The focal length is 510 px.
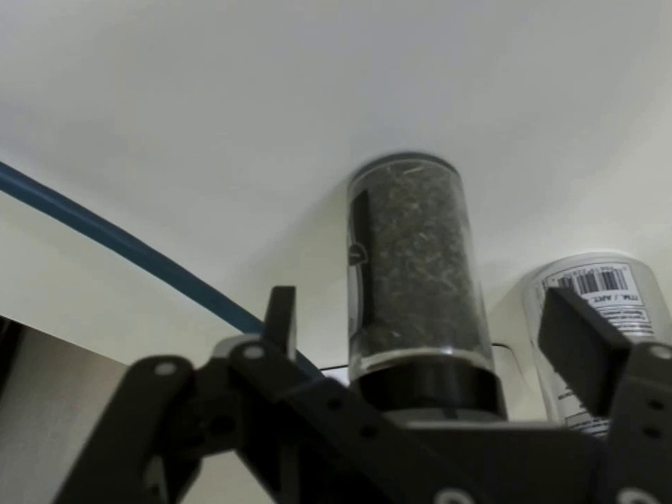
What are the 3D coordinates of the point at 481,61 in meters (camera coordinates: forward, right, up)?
(0.155, 0.043, 0.057)

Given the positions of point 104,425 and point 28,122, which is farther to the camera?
point 28,122

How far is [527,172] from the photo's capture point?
194 millimetres

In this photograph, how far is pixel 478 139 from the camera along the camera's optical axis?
18.1 centimetres

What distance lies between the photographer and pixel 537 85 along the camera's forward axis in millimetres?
162

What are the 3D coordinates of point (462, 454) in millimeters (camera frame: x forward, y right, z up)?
(89, 22, -35)

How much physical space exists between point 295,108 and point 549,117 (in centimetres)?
8.4

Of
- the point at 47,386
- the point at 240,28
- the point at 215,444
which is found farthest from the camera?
the point at 47,386

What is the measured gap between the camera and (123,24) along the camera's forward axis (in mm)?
144

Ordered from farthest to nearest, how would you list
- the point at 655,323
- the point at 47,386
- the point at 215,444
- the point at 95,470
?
the point at 47,386 → the point at 655,323 → the point at 215,444 → the point at 95,470

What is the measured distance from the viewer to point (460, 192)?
7.37 inches

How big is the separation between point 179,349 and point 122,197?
15.3cm

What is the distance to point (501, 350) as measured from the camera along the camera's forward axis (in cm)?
31.3

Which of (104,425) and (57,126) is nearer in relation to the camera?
(104,425)

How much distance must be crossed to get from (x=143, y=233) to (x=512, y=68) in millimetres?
163

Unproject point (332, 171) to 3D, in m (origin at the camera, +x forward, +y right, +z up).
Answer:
(0.194, -0.001, 0.030)

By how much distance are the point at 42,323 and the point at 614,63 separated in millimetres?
315

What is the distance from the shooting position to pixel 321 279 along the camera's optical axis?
25.7 centimetres

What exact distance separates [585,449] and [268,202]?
0.149 metres

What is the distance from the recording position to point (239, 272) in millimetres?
252

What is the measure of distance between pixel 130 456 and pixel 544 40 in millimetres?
148

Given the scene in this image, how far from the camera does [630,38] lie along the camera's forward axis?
0.149 meters

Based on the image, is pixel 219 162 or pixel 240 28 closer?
pixel 240 28
